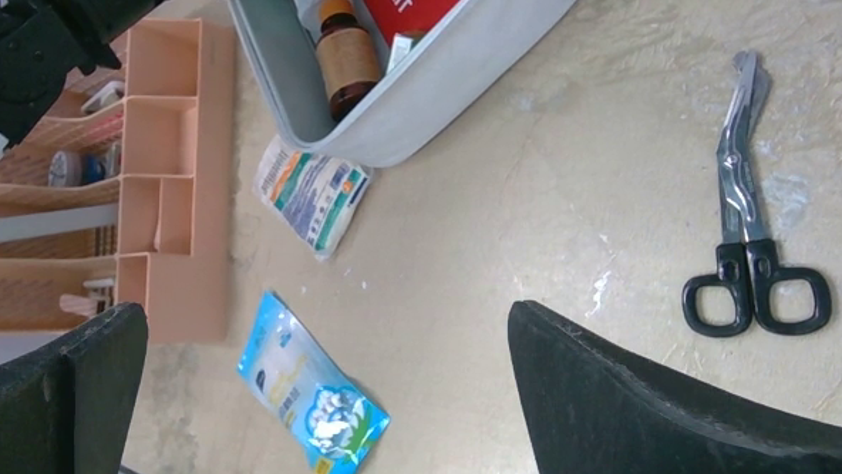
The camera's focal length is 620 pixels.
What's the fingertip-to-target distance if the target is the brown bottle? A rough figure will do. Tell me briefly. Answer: Distance is 35 cm.
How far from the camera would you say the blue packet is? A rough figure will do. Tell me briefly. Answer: Estimated at 49 cm.
